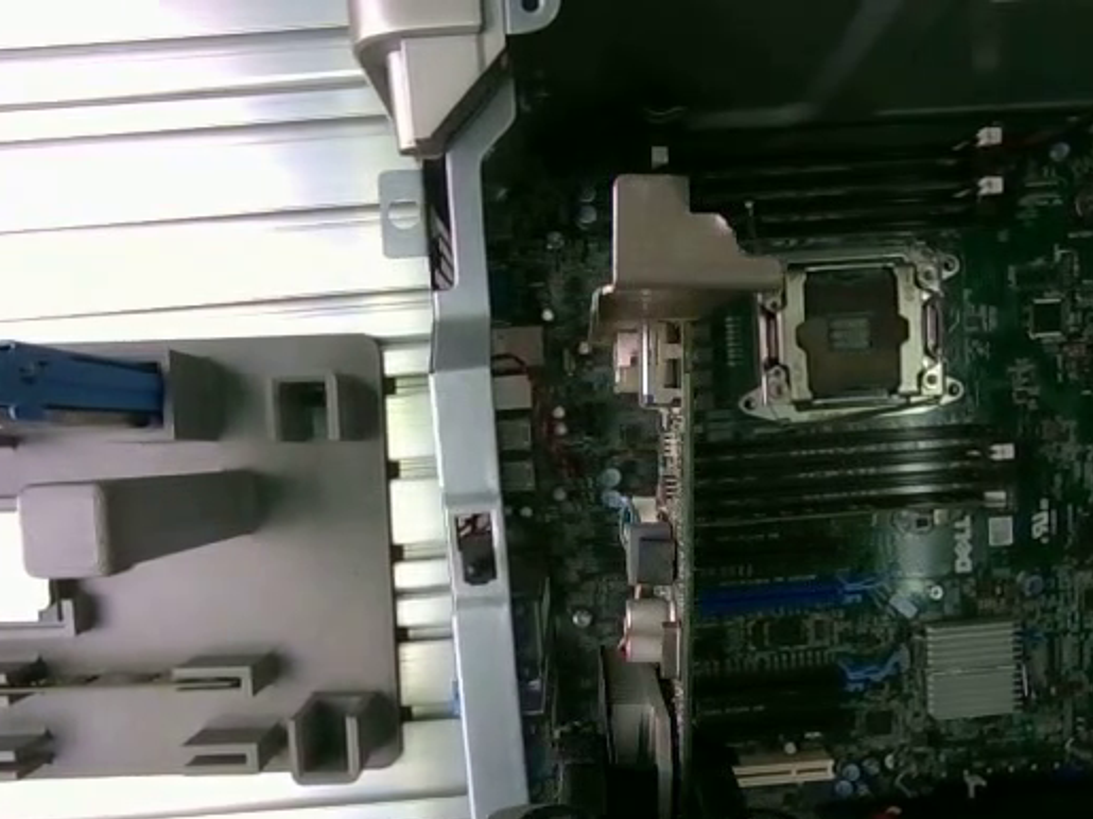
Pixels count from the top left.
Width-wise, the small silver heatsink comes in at 2 inches.
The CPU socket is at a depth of 15 inches.
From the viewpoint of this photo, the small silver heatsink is 15 inches away.
